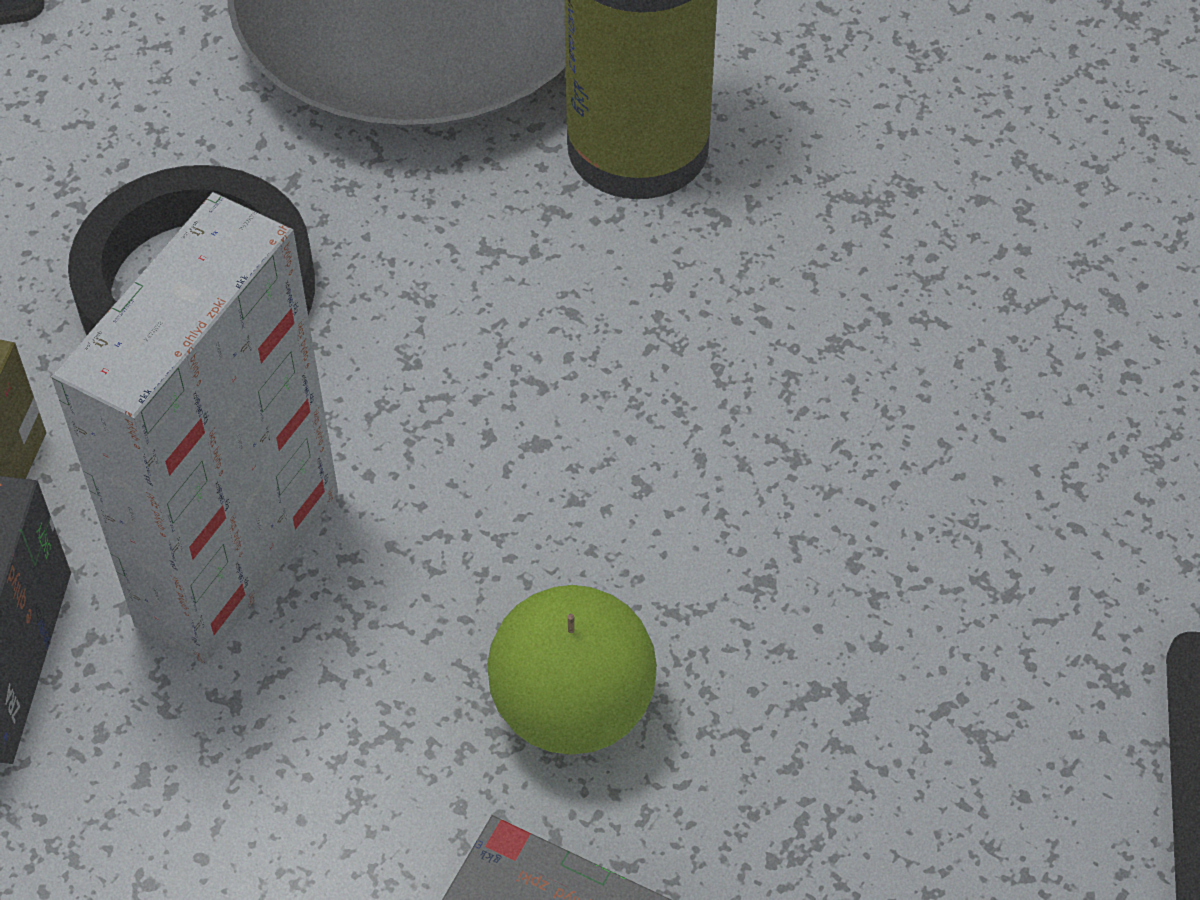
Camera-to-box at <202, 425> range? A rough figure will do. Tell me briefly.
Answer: Depth: 830 mm.
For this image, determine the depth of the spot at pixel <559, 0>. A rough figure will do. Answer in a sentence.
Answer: The camera is 1112 mm from the spot at pixel <559, 0>.
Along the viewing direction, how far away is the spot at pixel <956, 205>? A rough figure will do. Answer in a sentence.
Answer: The spot at pixel <956, 205> sits about 1057 mm away.
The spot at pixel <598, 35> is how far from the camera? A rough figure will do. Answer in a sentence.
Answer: The spot at pixel <598, 35> sits about 980 mm away.
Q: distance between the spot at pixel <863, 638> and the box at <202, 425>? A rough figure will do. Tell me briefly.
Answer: ~280 mm
